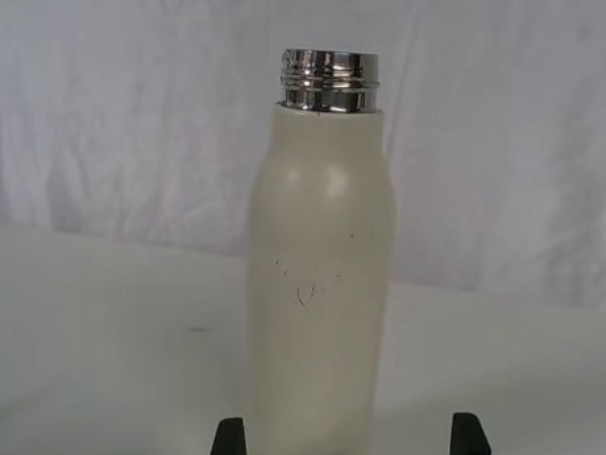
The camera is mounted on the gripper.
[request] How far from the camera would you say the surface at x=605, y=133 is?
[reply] About 0.524 metres.
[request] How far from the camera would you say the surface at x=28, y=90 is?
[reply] About 0.689 metres.
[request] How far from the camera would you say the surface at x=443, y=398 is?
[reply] About 0.369 metres.
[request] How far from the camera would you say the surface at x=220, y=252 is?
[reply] About 0.686 metres.
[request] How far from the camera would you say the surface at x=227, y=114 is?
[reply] About 0.627 metres.
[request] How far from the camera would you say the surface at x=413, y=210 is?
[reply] About 0.600 metres.
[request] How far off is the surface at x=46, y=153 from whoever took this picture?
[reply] About 0.711 metres.
